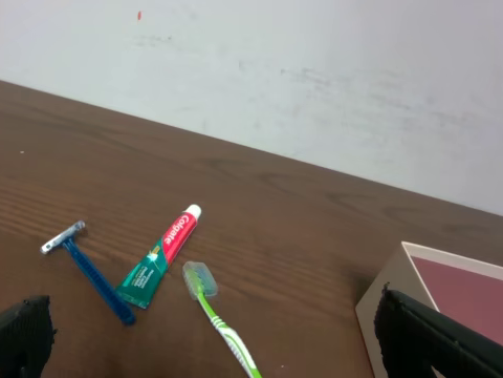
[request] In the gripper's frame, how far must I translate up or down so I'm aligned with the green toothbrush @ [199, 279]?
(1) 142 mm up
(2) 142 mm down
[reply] (2)
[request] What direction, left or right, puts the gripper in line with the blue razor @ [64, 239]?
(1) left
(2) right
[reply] (1)
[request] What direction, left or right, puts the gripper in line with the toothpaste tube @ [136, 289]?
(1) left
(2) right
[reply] (1)
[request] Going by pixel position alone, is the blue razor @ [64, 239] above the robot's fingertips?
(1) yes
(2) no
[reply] (1)
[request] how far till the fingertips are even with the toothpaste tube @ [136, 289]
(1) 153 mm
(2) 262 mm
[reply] (1)
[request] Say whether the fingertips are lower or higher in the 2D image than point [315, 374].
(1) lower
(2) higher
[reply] (2)
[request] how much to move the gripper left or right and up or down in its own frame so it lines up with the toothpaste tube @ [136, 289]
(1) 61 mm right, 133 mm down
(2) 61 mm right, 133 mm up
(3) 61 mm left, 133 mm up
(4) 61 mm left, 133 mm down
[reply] (4)
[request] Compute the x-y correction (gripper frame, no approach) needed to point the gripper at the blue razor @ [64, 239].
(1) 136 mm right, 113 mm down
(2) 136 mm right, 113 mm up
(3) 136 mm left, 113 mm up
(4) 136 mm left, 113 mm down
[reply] (4)
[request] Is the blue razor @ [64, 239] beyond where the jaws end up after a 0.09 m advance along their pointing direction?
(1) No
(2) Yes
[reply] (2)
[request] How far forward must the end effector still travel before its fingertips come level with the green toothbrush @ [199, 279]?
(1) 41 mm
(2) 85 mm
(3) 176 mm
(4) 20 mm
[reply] (3)
